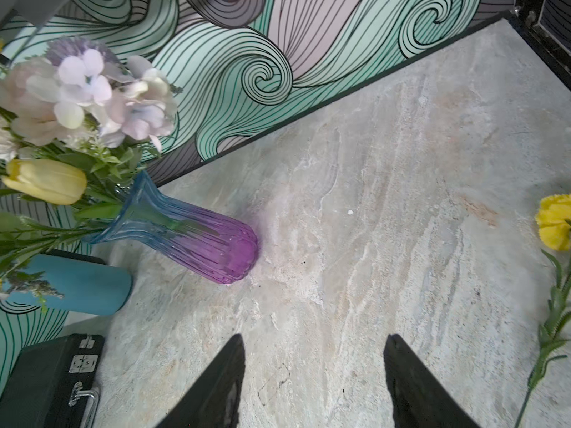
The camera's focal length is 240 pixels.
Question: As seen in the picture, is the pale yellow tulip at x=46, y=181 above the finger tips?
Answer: yes

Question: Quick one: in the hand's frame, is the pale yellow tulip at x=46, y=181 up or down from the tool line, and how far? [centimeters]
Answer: 2.5 up

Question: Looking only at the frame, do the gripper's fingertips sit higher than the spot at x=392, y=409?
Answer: yes

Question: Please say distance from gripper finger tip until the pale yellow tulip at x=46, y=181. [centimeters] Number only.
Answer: 23.5

